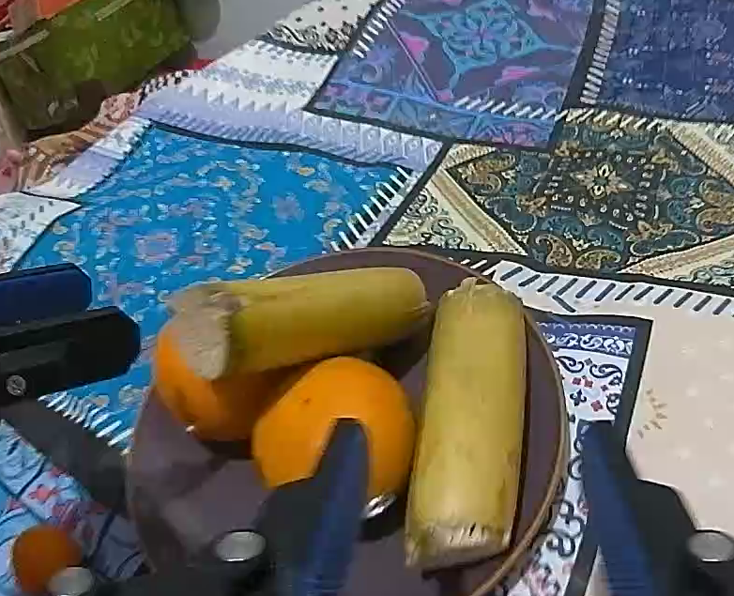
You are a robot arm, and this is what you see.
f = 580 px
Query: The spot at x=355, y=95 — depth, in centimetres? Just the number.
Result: 45.7
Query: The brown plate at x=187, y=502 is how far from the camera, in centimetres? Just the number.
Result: 24.1
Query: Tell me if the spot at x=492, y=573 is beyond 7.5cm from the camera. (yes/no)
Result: Yes.
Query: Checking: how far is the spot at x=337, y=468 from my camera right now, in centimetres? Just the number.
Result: 10.3
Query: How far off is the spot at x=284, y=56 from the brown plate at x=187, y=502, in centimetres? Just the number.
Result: 40.1
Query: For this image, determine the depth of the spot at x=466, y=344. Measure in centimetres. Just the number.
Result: 21.3
